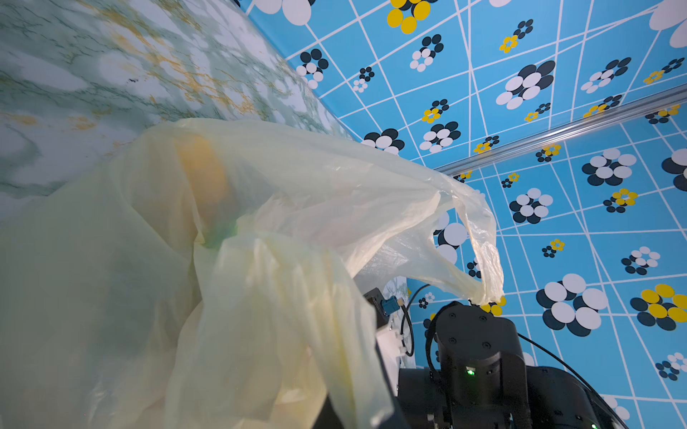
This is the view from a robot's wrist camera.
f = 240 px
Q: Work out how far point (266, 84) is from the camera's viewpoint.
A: 44.4 centimetres
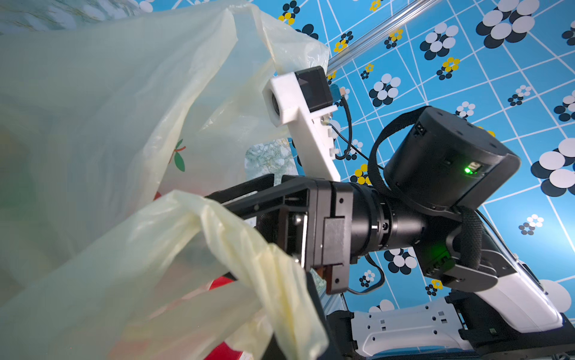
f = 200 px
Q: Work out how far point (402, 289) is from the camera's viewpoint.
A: 68.1 centimetres
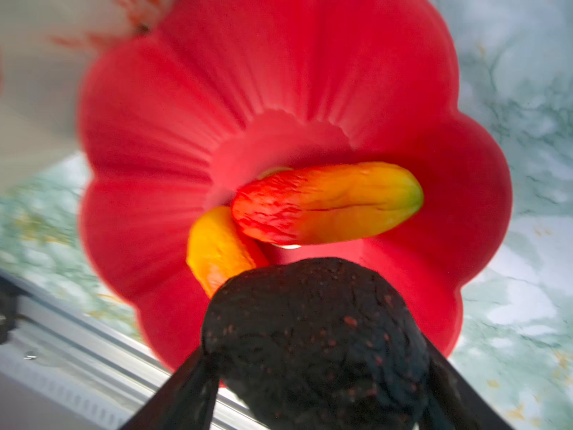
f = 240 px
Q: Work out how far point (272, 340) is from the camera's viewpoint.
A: 6.9 centimetres
